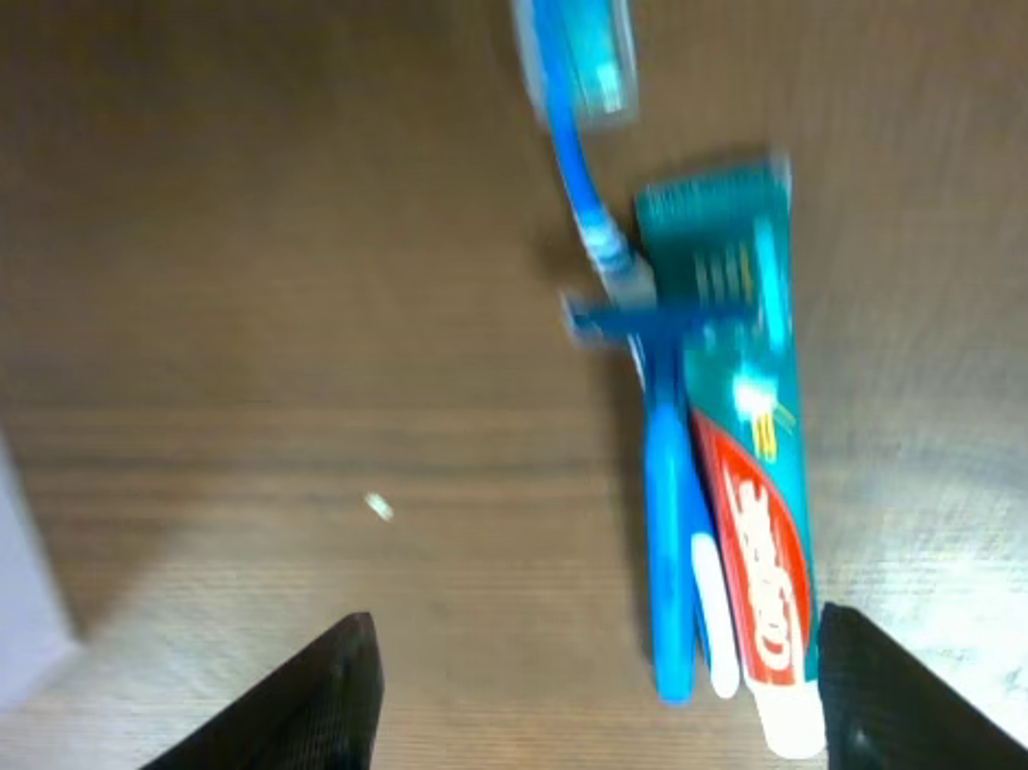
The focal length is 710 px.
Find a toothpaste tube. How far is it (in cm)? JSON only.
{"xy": [714, 217], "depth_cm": 16.3}
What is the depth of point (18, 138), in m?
0.186
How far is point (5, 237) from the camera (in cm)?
19.4
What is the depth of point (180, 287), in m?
0.192
